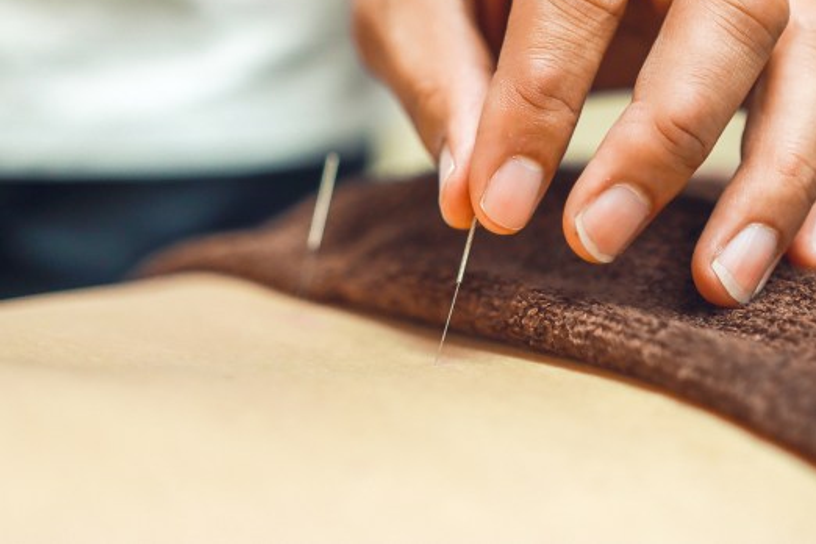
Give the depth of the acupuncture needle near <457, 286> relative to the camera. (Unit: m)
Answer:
0.264
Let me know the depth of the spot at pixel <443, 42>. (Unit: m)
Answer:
0.289
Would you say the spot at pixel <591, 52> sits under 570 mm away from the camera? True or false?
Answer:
true
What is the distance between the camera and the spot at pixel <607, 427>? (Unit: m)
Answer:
0.213
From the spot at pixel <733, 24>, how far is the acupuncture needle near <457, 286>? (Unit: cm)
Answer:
6.9
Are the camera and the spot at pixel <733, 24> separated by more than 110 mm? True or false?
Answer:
true
